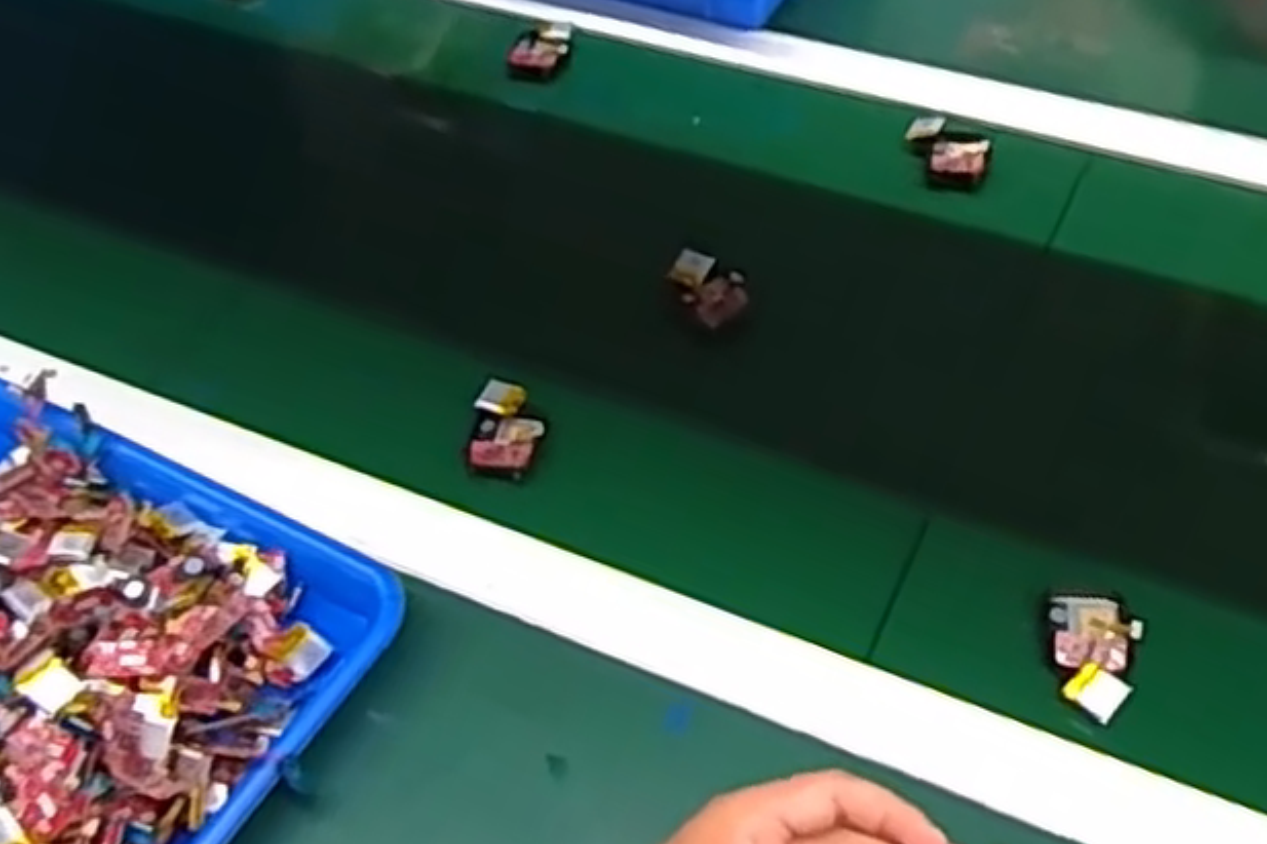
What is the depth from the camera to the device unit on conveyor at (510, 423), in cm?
65.0
